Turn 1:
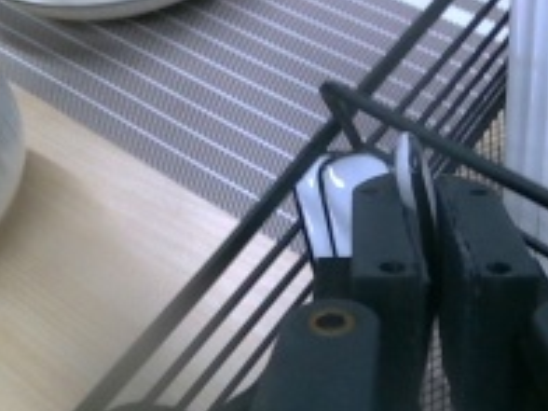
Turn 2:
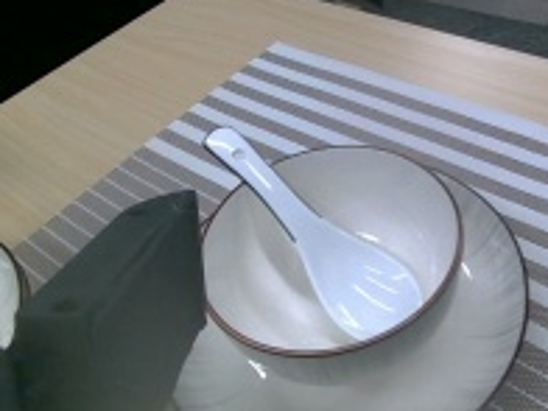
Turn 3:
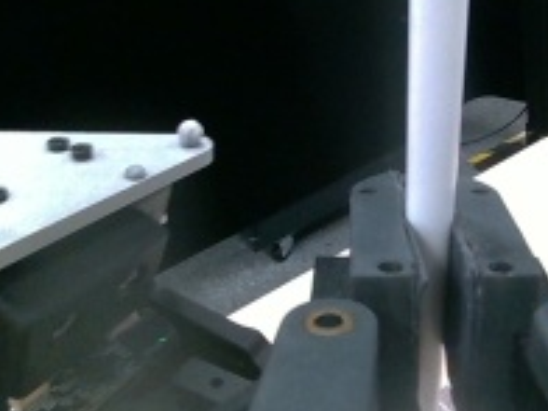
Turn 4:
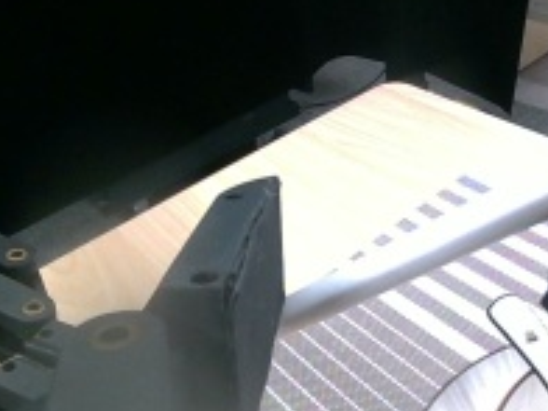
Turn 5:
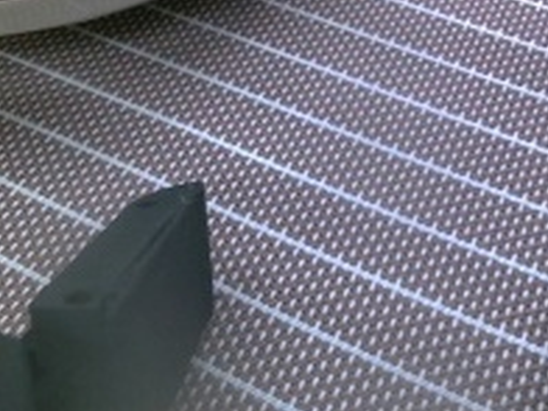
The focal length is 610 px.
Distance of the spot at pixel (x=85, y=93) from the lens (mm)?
135
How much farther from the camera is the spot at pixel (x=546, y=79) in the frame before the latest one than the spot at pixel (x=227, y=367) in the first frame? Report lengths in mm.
1596
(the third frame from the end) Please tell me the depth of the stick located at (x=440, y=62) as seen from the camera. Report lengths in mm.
76
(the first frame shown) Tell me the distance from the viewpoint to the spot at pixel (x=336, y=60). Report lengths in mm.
307
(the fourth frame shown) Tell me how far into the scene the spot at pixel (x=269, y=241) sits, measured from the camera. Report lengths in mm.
98
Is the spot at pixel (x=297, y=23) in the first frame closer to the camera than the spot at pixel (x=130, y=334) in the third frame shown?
No.
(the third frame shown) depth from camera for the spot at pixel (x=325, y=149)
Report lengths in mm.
1553
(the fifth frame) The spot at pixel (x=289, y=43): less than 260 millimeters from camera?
Yes.
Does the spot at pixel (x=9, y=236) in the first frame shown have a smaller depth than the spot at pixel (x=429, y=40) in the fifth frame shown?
No.
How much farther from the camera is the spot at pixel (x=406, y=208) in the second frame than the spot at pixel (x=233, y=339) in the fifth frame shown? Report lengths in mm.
180
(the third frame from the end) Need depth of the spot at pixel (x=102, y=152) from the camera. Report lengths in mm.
158
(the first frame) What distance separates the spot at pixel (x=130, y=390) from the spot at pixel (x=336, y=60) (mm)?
180
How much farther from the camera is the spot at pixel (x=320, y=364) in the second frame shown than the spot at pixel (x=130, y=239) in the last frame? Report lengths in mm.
156
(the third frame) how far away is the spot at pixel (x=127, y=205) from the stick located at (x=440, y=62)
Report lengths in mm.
103
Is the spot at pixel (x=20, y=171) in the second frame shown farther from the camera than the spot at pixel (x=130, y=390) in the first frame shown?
Yes.
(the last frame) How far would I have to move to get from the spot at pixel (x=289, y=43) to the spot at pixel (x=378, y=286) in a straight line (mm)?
60
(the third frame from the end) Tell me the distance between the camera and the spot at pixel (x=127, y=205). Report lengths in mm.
160
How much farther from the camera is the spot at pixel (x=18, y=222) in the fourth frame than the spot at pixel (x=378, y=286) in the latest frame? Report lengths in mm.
1341
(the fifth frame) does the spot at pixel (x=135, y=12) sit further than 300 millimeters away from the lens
No.
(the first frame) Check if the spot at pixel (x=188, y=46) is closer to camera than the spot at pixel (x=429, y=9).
No.
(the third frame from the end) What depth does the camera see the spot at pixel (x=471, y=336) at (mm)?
76
